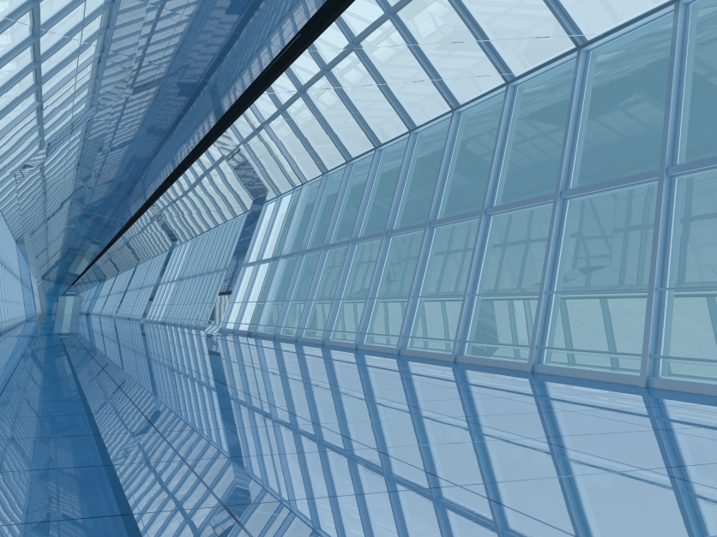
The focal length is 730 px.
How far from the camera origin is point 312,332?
35462 mm

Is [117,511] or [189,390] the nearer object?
[117,511]

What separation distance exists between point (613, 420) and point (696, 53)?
2046 inches

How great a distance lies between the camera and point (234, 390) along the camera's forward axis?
7400 millimetres

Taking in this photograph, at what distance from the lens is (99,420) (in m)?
5.43

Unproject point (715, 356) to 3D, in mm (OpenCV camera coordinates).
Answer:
(21566, 5010, 47671)

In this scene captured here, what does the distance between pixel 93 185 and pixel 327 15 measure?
47.7 ft

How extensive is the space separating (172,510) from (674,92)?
25.1 ft

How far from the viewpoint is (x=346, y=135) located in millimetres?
15216

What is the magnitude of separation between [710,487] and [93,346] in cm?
1393

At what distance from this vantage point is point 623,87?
4775cm

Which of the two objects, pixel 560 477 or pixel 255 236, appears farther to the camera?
pixel 255 236

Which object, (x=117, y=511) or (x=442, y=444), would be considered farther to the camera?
(x=442, y=444)

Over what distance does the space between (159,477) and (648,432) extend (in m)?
3.02

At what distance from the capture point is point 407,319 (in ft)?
45.0

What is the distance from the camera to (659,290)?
822cm

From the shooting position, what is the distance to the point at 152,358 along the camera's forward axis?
1207 centimetres

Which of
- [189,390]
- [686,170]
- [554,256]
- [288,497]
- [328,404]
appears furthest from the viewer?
[554,256]

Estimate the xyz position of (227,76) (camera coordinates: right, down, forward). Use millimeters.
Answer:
(-1763, -2473, 9487)

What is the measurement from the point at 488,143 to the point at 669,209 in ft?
113

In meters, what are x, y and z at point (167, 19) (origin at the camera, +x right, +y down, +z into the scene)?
(-2.20, -2.75, 7.92)

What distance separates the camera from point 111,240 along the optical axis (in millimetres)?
35099

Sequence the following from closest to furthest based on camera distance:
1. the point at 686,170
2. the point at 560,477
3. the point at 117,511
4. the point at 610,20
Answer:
the point at 117,511 → the point at 560,477 → the point at 686,170 → the point at 610,20
